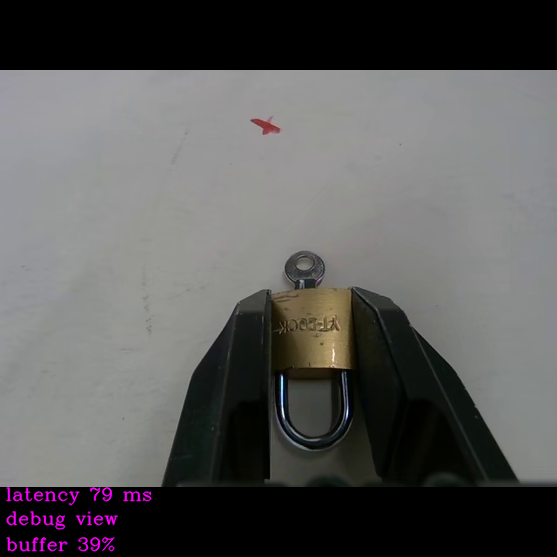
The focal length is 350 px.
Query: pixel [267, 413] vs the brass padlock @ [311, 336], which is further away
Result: the brass padlock @ [311, 336]
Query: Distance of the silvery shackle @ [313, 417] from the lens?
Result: ~93mm
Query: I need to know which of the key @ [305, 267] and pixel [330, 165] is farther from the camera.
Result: pixel [330, 165]
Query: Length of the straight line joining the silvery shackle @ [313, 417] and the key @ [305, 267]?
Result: ~45mm
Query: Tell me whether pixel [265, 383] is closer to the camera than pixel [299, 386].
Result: yes
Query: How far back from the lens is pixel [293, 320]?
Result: ~95mm
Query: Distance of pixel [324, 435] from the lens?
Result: ~86mm
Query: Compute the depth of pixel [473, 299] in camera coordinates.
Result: ~105mm
